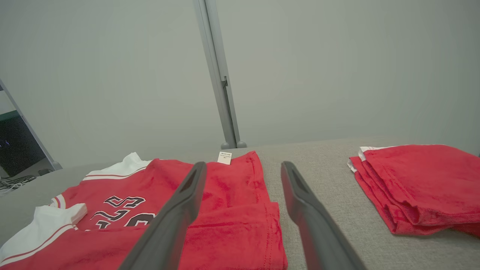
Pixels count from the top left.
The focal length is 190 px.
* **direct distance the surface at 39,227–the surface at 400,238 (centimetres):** 49.4
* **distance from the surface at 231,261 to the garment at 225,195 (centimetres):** 10.8
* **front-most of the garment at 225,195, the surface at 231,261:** surface at 231,261
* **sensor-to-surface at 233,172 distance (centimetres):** 31.3
